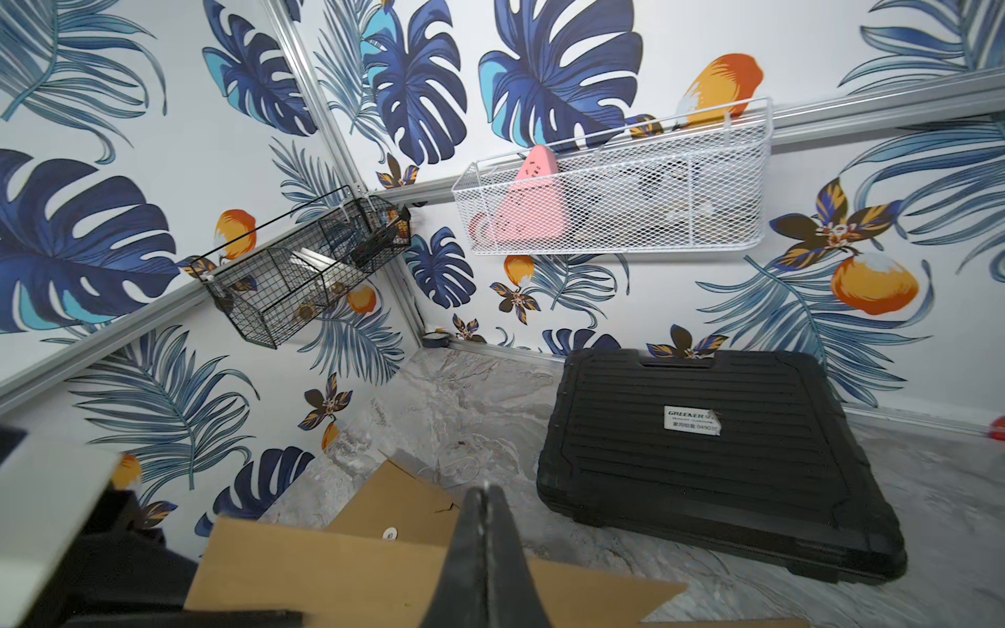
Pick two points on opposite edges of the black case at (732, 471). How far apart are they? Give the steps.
Real span ≈ 29.1 cm
Opposite edges: (714, 549), (761, 351)
Apparent span = √((761 − 714)² + (549 − 351)²) = 204 px
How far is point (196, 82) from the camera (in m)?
0.59
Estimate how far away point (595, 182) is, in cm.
45.5
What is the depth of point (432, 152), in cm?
68.2
